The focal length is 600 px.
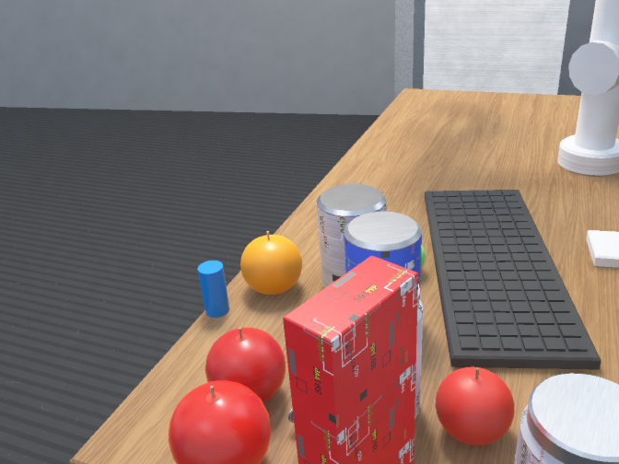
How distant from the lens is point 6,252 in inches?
88.47

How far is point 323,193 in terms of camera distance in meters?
0.650

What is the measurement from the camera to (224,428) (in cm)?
42.7

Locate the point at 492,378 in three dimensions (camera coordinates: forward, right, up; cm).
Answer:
(46.7, 14.1, -11.4)

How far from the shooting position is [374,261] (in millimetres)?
389

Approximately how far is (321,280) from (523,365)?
0.235 meters

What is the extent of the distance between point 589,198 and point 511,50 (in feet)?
5.102

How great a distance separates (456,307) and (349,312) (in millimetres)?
300

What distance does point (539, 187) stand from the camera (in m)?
0.880

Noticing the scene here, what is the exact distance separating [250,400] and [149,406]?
5.39 inches

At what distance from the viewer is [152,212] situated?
2.471 metres

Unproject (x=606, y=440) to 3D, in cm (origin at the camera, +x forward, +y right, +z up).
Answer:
(35.5, 17.4, -12.2)

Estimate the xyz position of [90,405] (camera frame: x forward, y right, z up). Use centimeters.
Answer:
(151.3, -55.0, -43.7)

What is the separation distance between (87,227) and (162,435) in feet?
6.665

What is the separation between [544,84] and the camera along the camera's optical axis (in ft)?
7.323

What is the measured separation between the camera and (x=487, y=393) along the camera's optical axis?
1.494ft

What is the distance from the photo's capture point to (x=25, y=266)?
7.046 feet

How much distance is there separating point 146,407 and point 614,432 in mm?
375
